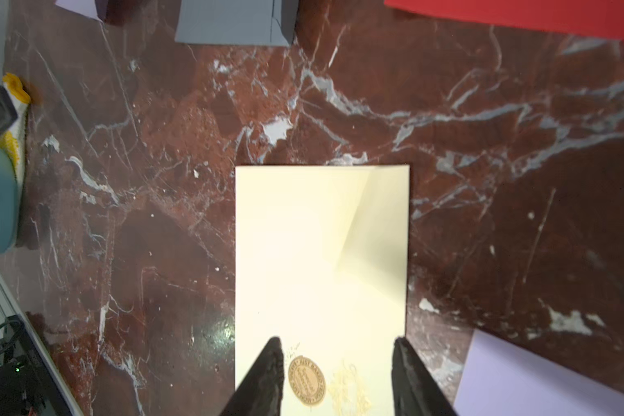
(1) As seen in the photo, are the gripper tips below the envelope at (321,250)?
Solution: Yes.
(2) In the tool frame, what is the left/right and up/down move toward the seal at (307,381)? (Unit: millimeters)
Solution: It's 17 millimeters to the left and 70 millimeters down.
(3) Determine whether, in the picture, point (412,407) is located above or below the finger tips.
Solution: Point (412,407) appears below the finger tips in the picture.
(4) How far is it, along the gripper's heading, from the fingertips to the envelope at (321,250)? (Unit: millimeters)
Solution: 58 millimeters ahead.
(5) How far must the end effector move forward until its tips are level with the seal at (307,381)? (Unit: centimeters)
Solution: 3.1 centimeters in the pointing direction.
